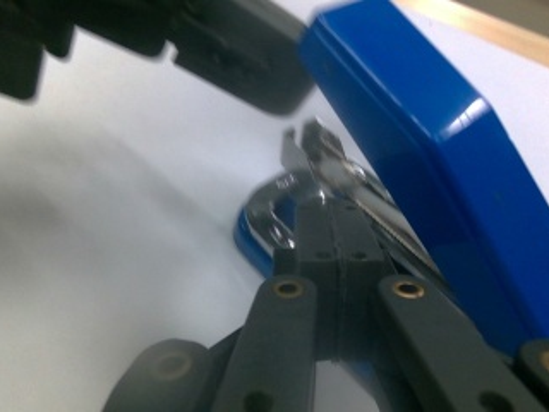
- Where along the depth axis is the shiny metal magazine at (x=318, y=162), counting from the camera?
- Looks like 11.9 centimetres.
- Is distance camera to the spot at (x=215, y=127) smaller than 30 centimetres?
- yes
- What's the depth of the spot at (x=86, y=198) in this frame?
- Around 15.4 centimetres.
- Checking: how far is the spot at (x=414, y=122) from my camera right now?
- Estimated at 7.5 centimetres.
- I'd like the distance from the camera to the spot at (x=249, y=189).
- I'd estimate 15.8 centimetres.
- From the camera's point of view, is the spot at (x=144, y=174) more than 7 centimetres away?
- yes
